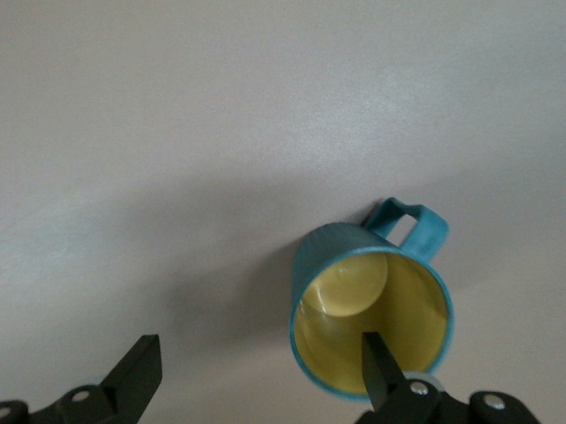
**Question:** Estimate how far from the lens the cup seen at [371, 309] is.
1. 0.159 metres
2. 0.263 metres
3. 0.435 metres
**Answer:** 2.

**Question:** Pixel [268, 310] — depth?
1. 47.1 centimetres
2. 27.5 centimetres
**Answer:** 2.

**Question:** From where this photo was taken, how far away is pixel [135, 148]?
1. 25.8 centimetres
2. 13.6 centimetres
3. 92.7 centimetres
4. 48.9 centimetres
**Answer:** 1.

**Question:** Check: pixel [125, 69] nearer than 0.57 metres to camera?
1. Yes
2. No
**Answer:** 1.

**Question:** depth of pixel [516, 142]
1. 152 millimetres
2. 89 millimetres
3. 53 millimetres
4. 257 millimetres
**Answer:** 4.

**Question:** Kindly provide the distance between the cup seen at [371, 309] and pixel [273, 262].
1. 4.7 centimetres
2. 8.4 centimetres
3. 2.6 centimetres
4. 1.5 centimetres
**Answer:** 2.

